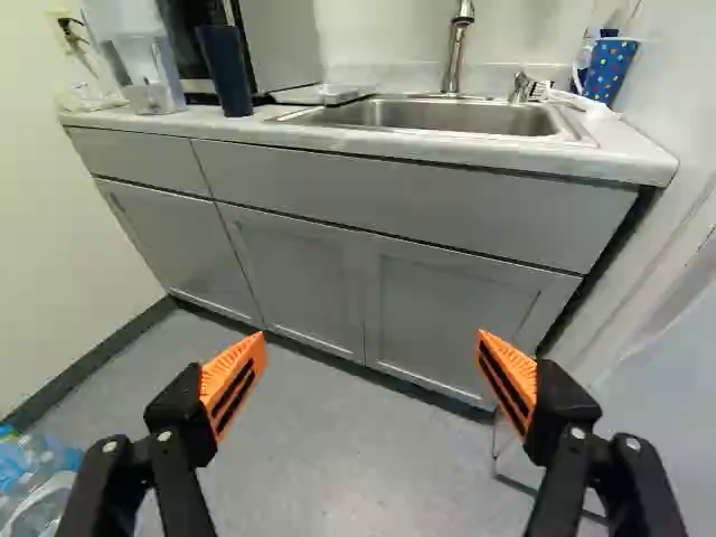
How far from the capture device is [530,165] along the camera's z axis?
40.5cm

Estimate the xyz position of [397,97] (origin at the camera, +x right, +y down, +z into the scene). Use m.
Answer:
(0.093, -0.587, 0.841)

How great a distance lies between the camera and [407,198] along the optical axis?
0.52 m

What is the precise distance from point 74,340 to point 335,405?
1.05 meters

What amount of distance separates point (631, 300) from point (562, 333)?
0.20m

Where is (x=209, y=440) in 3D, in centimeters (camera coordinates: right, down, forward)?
(-7.1, 7.2, 11.8)

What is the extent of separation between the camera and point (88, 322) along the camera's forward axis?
3.358 feet

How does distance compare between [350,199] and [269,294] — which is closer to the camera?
[350,199]

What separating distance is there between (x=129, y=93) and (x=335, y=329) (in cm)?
85.6

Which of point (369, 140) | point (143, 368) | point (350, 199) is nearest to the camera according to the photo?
point (369, 140)

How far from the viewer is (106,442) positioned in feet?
0.33

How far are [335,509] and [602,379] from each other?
0.71 m

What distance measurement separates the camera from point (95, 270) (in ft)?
3.30

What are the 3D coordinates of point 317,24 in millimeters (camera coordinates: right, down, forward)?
(-179, -899, 904)

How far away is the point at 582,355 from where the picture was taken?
48.2 centimetres

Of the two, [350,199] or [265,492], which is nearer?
[350,199]

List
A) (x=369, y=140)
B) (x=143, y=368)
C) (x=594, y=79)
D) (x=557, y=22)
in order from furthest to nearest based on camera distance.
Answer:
(x=143, y=368), (x=557, y=22), (x=594, y=79), (x=369, y=140)

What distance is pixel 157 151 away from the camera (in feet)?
2.31

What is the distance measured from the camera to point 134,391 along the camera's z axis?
96.5cm

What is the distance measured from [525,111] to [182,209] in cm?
104.4

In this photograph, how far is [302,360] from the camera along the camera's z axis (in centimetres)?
104.4

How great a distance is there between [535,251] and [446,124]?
53.6 cm

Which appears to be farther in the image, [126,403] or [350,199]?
[126,403]
